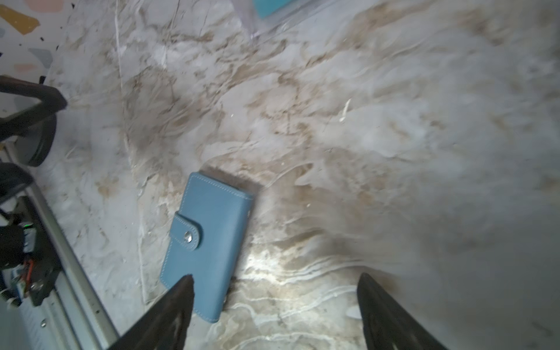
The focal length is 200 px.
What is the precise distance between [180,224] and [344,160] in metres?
0.15

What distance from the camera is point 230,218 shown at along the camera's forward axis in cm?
16.3

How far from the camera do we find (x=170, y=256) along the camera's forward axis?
18.7 cm

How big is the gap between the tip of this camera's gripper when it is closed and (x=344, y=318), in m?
0.08

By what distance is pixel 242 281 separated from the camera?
0.17 m

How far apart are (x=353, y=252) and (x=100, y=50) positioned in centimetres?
47.7

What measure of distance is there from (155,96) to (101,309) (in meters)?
0.26

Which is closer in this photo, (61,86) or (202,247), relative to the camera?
(202,247)

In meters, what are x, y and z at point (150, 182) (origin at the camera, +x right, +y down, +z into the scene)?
(-0.150, 0.011, 0.236)

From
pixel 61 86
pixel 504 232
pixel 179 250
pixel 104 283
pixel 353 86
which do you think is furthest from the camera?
pixel 61 86

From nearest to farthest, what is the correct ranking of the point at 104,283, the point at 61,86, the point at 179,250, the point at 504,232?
the point at 504,232, the point at 179,250, the point at 104,283, the point at 61,86

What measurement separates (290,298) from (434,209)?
11.6 cm

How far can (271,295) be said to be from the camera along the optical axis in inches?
6.20

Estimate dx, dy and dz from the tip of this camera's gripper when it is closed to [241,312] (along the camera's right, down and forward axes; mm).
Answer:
(-28, 60, 72)

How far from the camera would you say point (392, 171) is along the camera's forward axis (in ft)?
0.45

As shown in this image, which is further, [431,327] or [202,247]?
[202,247]

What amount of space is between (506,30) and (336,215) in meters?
0.15

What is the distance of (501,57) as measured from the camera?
122 millimetres

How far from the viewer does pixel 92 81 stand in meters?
0.33

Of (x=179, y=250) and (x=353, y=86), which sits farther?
(x=179, y=250)

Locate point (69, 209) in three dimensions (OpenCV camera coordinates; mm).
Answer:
(-318, 53, 303)

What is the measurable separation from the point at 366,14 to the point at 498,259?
181 mm

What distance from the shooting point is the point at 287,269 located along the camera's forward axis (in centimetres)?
15.5

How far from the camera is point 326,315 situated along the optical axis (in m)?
0.14

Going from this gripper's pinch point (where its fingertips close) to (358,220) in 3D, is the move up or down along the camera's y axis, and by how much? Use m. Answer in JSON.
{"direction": "up", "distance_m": 0.018}

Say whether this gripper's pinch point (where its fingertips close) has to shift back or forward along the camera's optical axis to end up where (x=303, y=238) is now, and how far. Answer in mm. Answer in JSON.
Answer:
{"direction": "forward", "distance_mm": 60}

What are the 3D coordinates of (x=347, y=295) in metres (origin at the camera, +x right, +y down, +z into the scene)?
(0.050, 0.080, 0.137)
